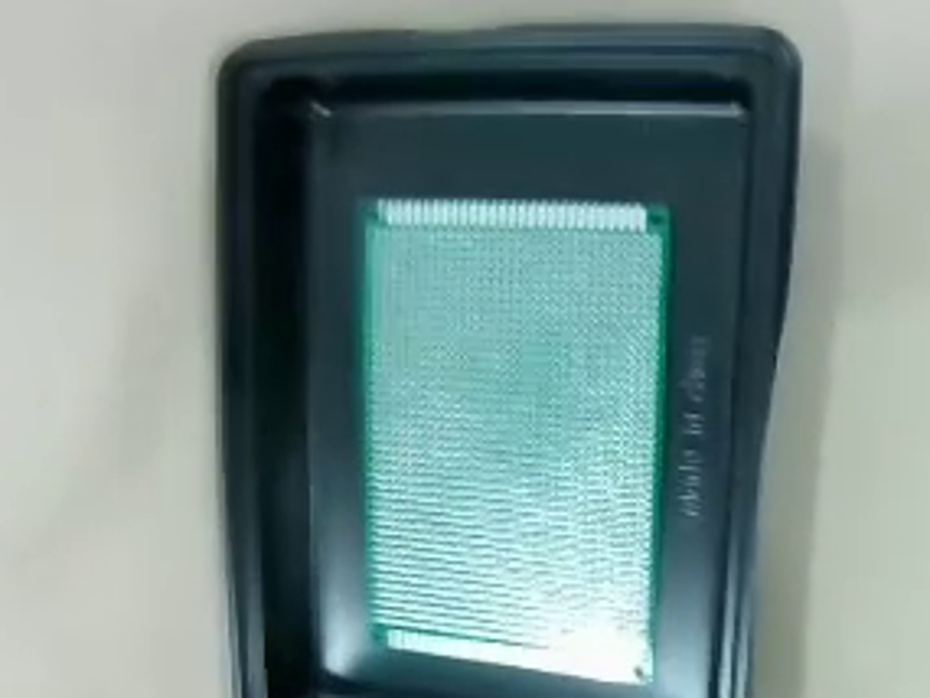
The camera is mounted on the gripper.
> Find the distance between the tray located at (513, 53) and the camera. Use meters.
About 0.246 m
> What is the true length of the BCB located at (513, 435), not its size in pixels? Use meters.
About 0.120 m
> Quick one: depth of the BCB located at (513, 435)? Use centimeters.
About 29.2 cm
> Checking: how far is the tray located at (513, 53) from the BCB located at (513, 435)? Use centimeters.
About 9.5 cm
